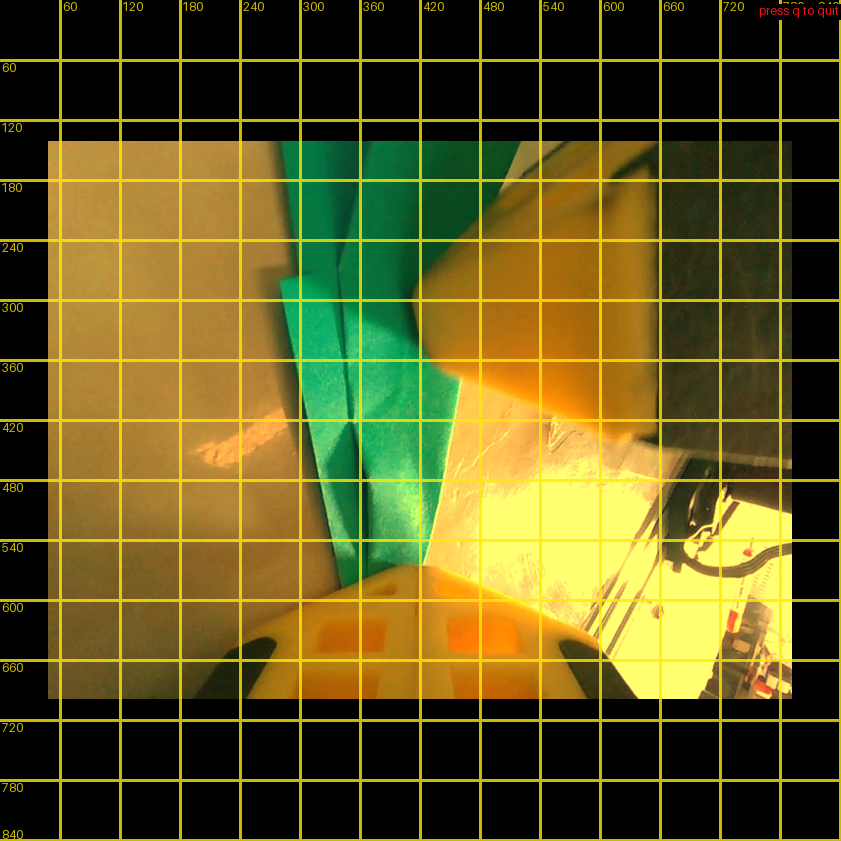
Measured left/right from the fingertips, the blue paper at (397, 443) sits 0.3 cm left.
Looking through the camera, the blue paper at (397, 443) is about 8.1 cm away.
